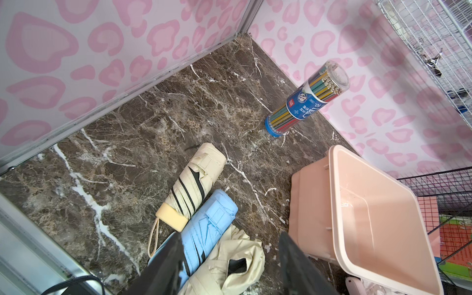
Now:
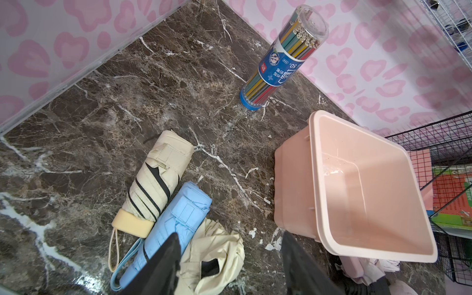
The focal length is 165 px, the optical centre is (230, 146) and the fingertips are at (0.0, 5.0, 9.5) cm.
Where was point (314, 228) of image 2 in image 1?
[330, 247]
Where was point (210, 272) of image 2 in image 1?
[236, 270]
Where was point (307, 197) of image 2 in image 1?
[324, 218]
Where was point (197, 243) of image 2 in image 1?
[225, 244]
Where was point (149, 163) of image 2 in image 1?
[192, 168]
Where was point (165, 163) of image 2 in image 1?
[204, 169]
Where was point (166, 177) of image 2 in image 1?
[203, 182]
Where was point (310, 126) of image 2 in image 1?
[330, 157]
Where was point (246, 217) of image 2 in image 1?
[263, 231]
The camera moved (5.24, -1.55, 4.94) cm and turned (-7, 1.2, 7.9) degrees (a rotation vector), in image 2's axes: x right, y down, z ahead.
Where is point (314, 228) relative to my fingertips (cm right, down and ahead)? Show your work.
In image 1: (330, 247)
Lens distortion: small, but non-square pixels can throw off triangulation
Depth by eye ≈ 23.8 cm
Right of the camera ≈ 12.2 cm
Down from the camera ≈ 11.1 cm
Offset = (right, down, depth) - fingertips = (12.2, 11.1, 23.8) - (0.0, 5.0, 9.5) = (12.2, 6.1, 14.3) cm
Between the fingers? no
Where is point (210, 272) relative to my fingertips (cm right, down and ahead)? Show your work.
In image 1: (236, 270)
Lens distortion: small
Without the rotation = (236, 270) rotated by (7, -1.2, -7.9) degrees = (247, 239)
Disparity in x = 247 - 210 = 37 px
Pixels from centre = 247 - 230 = 17 px
Depth = (focal length · move right - pixels from centre · move ahead) / disparity = (165 · 5.24 - 17 · 4.94) / 37 = (864.6 - 83.98) / 37 = 780.62 / 37 = 21.1 cm
Right of the camera ≈ -2.6 cm
Down from the camera ≈ 15.0 cm
Offset = (right, down, depth) - fingertips = (-2.6, 15.0, 21.1) - (0.0, 5.0, 9.5) = (-2.6, 10.0, 11.6) cm
Between the fingers? no
